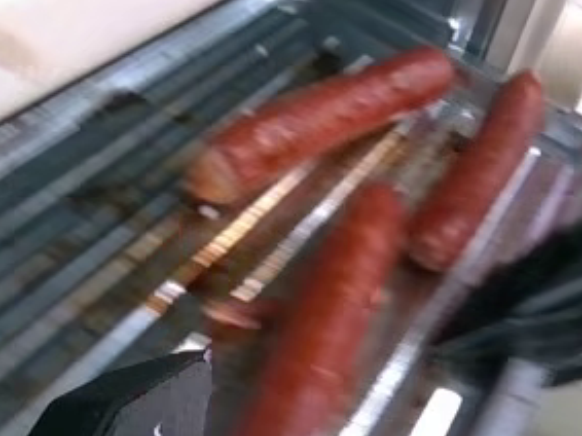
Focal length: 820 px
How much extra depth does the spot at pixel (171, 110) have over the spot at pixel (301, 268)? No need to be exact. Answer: 40 millimeters
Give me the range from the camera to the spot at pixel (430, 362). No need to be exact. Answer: 178 millimeters
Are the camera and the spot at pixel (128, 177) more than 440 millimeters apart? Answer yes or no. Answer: no
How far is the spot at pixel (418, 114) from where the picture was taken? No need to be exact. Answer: 246 millimeters
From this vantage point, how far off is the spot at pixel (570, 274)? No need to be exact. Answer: 171 millimeters
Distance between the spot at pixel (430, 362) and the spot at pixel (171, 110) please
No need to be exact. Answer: 108 millimeters
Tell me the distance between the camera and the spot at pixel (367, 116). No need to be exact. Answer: 227 millimeters
